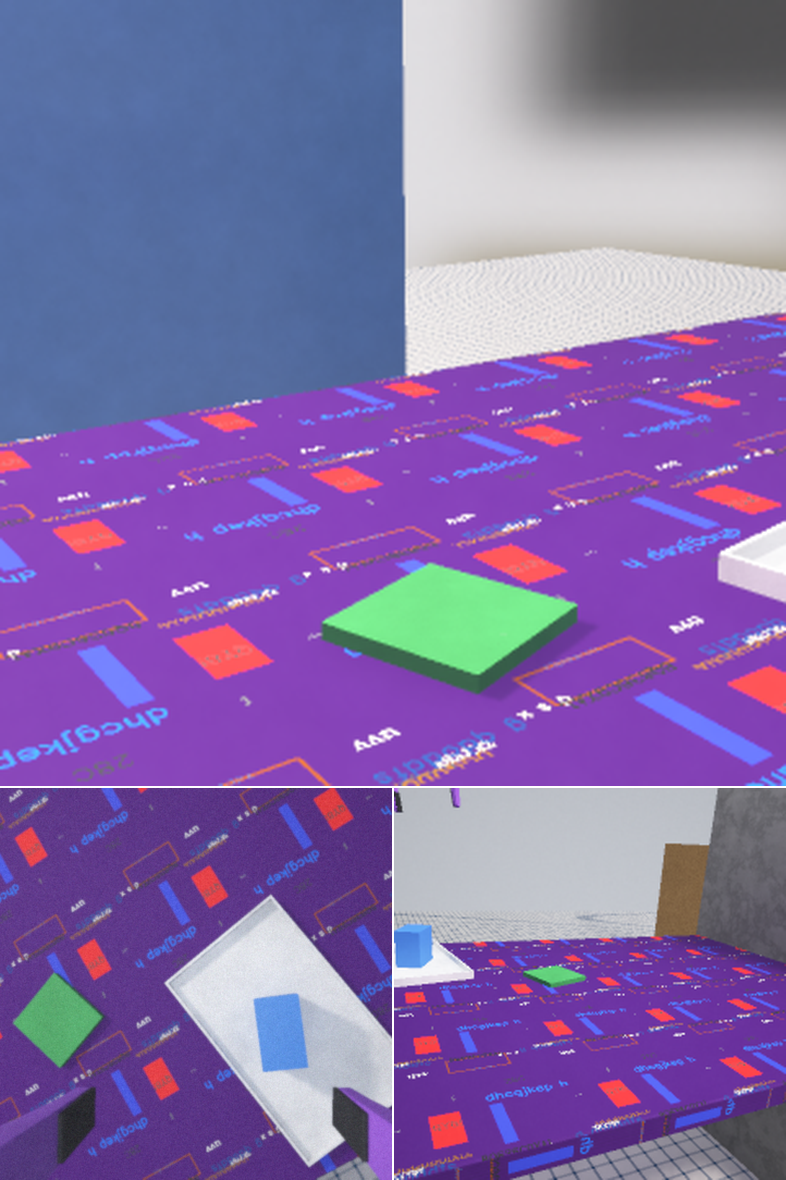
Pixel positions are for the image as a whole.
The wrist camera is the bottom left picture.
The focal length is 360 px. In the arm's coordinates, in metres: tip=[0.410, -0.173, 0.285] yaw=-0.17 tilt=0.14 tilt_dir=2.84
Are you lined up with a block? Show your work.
Block: pixel (280, 1032)
Spot straight below the gripper: (248, 1031)
Error right in the picture ~ 0.035 m
Error up in the picture ~ 0.008 m
Picture right, in the arm's axes = (cos(yaw), sin(yaw)) = (cos(-0.17), sin(-0.17)) = (0.986, -0.169)
Picture up, in the arm's axes = (-sin(yaw), cos(yaw)) = (0.169, 0.986)
Move = error right * picture right + error up * picture up = 0.035 * (0.986, -0.169) + 0.008 * (0.169, 0.986) = (0.036, 0.002) m
Goal = tip + move = (0.410, -0.173) + (0.036, 0.002) = (0.446, -0.171) m
Length of the move = sqrt(0.036**2 + 0.002**2) = 0.036 m
Lined up (within 0.02 m)? 0.036 >= 0.02, so no
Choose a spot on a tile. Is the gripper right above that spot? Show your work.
Tile: pixel (59, 1020)
Spot straight below the gripper: (248, 1031)
Error right in the picture ~ -0.236 m
Error up in the picture ~ 0.010 m
Picture right, in the arm's axes = (cos(yaw), sin(yaw)) = (cos(-0.17), sin(-0.17)) = (0.986, -0.169)
Picture up, in the arm's axes = (-sin(yaw), cos(yaw)) = (0.169, 0.986)
Move = error right * picture right + error up * picture up = -0.236 * (0.986, -0.169) + 0.010 * (0.169, 0.986) = (-0.231, 0.050) m
Goal = tip + move = (0.410, -0.173) + (-0.231, 0.050) = (0.179, -0.123) m
Length of the move = sqrt((-0.231)**2 + 0.050**2) = 0.236 m
Lined up (within 0.02 m)? 0.236 >= 0.02, so no
